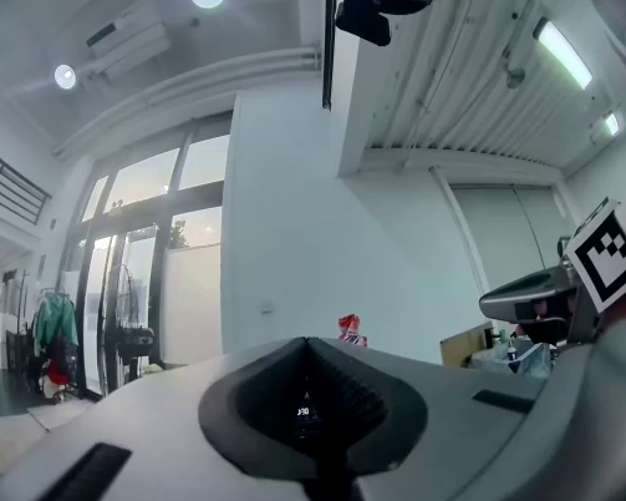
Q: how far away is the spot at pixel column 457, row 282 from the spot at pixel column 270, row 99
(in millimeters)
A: About 3521 mm.
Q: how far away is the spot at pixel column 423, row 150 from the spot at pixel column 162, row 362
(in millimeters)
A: About 3954 mm.
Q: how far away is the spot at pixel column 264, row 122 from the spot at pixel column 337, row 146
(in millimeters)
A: About 1274 mm.
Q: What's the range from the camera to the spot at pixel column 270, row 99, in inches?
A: About 96.7 in.
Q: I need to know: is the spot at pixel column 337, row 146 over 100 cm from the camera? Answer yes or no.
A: Yes.
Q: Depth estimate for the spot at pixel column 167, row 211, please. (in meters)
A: About 2.102 m.
